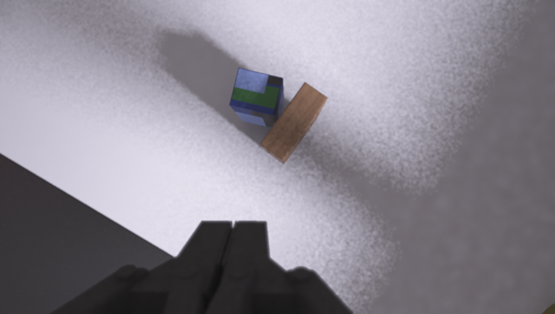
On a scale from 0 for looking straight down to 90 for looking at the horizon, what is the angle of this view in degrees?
Approx. 4 deg.

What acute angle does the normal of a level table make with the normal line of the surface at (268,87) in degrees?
Approx. 0 deg.

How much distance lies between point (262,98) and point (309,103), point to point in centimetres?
Approx. 4.2cm.

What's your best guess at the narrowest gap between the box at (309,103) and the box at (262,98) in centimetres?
Approx. 0.7cm.

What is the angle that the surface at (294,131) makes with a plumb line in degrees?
Approx. 90 deg.

